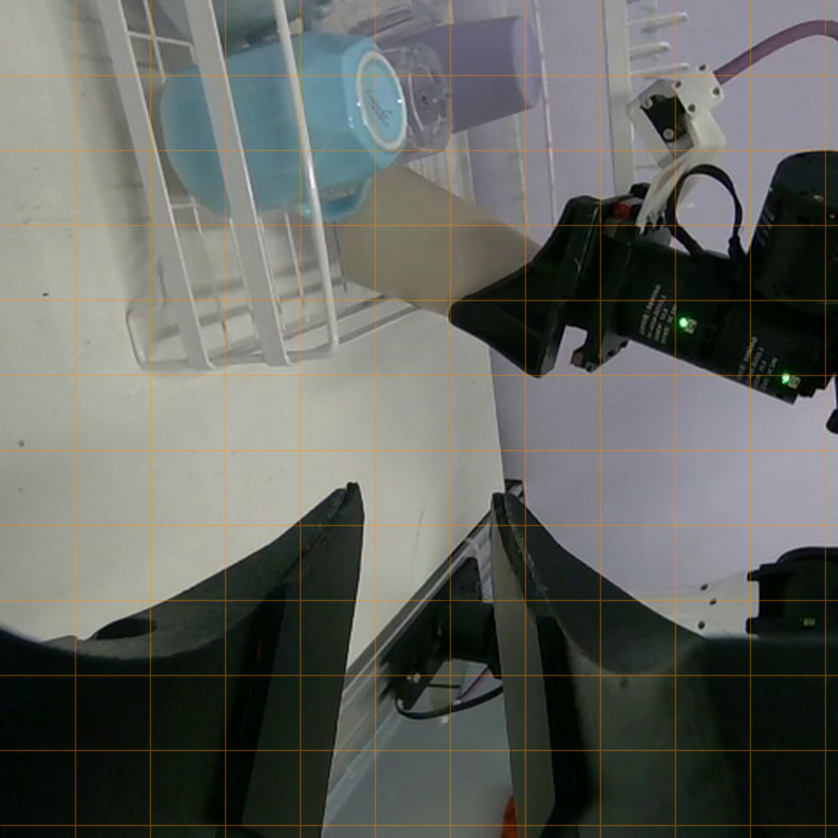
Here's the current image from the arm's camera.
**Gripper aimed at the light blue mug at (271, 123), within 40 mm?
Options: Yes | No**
No

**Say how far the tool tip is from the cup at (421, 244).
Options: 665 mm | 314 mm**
314 mm

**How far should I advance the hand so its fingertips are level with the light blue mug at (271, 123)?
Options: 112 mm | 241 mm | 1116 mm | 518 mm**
241 mm

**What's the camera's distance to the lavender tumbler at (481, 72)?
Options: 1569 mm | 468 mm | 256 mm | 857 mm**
468 mm

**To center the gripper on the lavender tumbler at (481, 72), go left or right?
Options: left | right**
right

